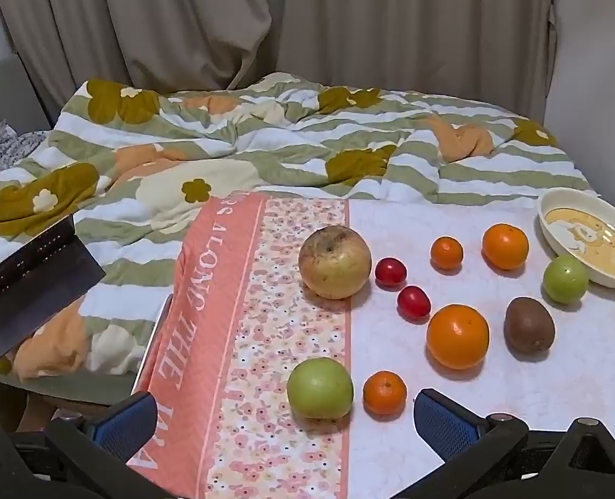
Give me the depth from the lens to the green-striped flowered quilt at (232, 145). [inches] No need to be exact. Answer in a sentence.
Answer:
The green-striped flowered quilt at (232, 145) lies at roughly 42 inches from the camera.
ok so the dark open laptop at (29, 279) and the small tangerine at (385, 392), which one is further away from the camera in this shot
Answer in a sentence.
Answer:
As for the dark open laptop at (29, 279) and the small tangerine at (385, 392), the farther away is the dark open laptop.
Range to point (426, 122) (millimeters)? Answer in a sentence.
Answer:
The distance from the camera to point (426, 122) is 1082 millimeters.
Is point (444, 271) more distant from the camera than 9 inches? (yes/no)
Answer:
yes
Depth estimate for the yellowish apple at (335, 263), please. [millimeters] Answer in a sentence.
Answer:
The z-distance from the camera to the yellowish apple at (335, 263) is 365 millimeters.
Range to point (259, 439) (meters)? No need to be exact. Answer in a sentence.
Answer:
Looking through the camera, point (259, 439) is about 0.29 meters away.
